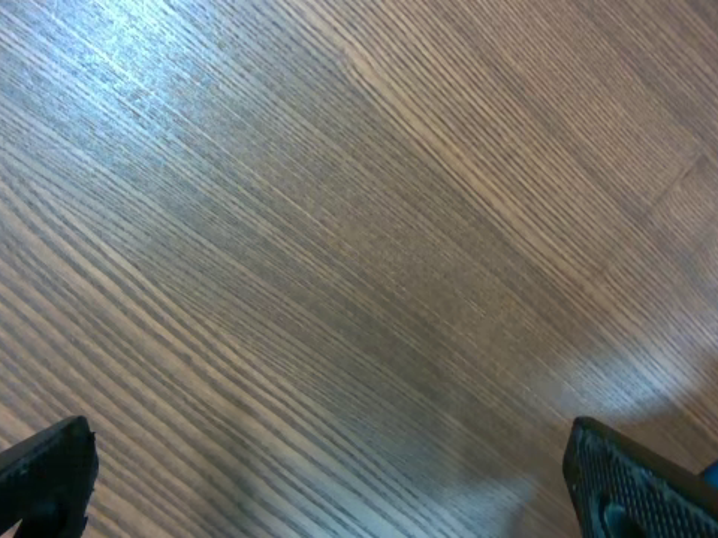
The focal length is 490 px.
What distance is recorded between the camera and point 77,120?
0.19m

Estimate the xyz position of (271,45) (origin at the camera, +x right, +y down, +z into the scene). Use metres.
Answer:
(-0.037, -0.093, 0.201)

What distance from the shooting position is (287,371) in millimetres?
218

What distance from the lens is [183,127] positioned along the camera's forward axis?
19.7 cm

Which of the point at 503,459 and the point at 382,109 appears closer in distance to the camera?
the point at 382,109

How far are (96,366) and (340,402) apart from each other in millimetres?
108

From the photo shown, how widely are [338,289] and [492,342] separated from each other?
0.266 feet

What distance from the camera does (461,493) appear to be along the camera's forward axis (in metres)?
0.24

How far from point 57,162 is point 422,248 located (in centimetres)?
15.8

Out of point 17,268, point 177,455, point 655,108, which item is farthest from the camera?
point 655,108

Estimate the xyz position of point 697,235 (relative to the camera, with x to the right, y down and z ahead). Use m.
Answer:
(0.175, -0.017, 0.258)

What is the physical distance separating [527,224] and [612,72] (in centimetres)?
8.4

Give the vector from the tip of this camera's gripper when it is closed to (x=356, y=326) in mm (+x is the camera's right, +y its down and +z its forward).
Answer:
(4, -8, 128)

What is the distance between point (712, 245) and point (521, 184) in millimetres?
115

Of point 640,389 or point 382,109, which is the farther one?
point 640,389

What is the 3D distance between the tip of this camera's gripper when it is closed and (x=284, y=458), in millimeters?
141

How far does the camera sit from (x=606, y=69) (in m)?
0.24

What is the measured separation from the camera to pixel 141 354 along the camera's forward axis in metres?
0.20

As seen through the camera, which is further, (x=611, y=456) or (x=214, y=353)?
(x=214, y=353)

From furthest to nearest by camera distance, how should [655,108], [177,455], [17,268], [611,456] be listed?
[655,108], [177,455], [17,268], [611,456]

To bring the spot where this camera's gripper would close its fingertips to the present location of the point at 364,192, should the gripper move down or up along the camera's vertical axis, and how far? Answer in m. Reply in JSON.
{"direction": "up", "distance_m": 0.068}

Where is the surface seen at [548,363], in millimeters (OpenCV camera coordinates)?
(94, 48, 247)

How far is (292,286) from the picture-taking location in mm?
214

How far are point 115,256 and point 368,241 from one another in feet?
0.35

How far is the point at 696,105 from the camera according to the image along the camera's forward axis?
0.817ft

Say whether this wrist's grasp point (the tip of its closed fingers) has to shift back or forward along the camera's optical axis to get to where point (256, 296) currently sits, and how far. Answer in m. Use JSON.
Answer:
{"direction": "forward", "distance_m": 0.116}

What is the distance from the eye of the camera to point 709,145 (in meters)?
0.25
